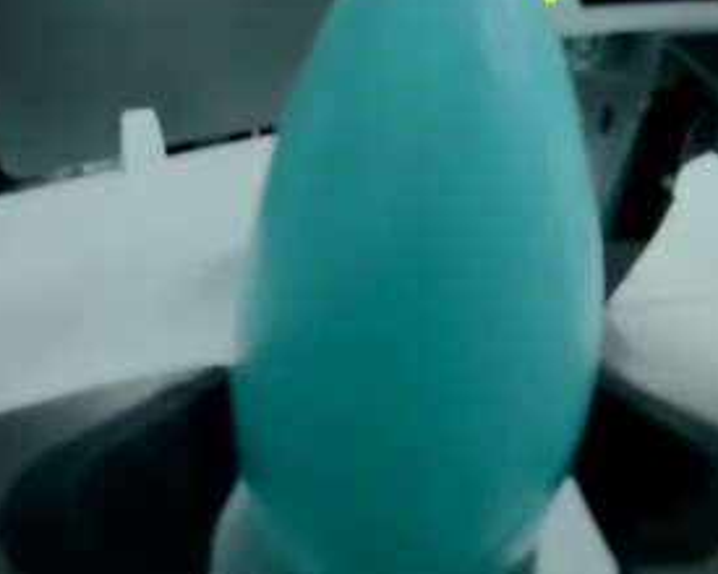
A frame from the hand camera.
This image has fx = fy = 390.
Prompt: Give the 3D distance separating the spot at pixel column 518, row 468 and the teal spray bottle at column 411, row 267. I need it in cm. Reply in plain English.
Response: Going straight from the spot at pixel column 518, row 468 to the teal spray bottle at column 411, row 267 covers 4.6 cm.

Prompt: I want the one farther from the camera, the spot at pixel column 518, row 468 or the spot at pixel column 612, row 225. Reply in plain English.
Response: Depth comparison of the spot at pixel column 518, row 468 and the spot at pixel column 612, row 225: the farther is the spot at pixel column 612, row 225.

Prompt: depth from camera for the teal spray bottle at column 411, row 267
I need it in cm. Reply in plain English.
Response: The distance from the camera to the teal spray bottle at column 411, row 267 comes out to 6.1 cm.

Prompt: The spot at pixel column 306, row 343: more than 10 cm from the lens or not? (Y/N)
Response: N.

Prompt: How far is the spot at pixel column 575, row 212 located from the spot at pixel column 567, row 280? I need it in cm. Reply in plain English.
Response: The straight-line distance between the spot at pixel column 575, row 212 and the spot at pixel column 567, row 280 is 1.2 cm.

